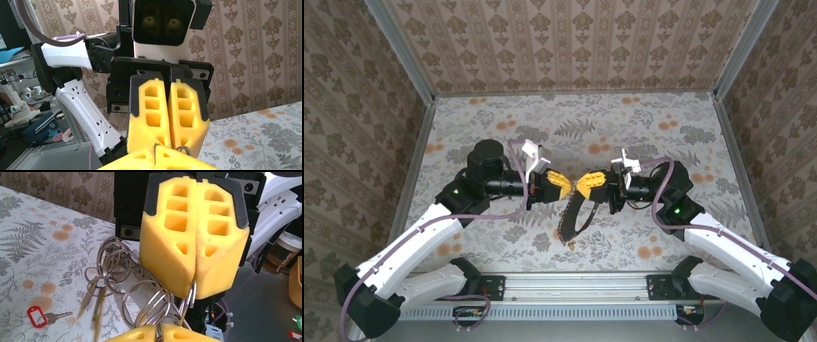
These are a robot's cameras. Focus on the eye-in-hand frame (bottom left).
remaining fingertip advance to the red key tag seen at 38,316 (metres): 0.245
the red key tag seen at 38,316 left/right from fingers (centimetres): 21.3 to the left
